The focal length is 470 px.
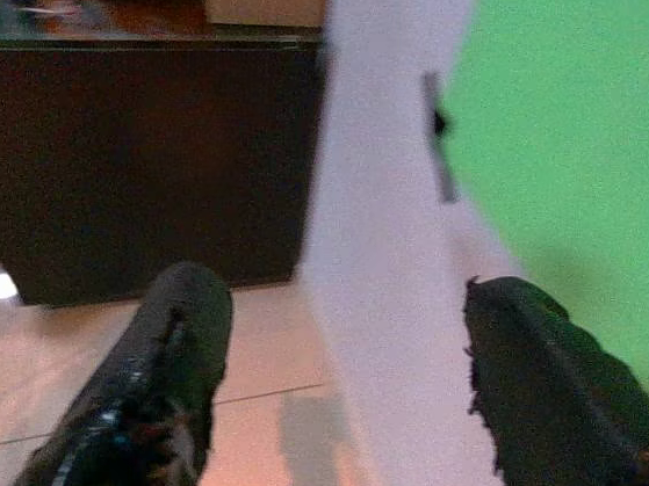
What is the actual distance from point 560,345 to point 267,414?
84.4 centimetres

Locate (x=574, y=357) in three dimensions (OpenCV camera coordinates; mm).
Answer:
(36, 17, 68)

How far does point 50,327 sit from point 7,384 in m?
0.12

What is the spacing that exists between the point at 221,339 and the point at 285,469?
799 mm

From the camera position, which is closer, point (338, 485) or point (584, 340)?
point (584, 340)

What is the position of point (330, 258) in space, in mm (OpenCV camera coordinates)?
(10, 27, 845)

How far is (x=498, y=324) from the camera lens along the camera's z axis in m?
0.09

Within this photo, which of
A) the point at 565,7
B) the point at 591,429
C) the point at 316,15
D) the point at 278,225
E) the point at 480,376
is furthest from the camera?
the point at 278,225

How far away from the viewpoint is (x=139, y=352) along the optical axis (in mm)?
64

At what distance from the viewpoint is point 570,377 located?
0.07 meters

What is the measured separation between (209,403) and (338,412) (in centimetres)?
83.4

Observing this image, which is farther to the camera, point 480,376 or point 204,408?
point 480,376

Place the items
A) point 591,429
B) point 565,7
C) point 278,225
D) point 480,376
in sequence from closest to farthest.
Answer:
point 591,429, point 480,376, point 565,7, point 278,225

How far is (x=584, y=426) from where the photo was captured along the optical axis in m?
0.06

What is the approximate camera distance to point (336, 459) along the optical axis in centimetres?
80.7

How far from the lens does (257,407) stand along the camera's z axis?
854 mm

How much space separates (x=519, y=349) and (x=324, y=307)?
2.794 ft

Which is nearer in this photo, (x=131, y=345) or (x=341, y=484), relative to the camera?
(x=131, y=345)

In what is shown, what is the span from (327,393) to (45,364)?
0.54m

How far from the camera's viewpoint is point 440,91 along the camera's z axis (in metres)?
0.42

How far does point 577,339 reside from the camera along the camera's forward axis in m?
0.07

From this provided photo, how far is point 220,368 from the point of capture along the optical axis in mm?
82

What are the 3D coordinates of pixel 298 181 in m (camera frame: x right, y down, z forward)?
(-0.048, -0.114, 0.876)
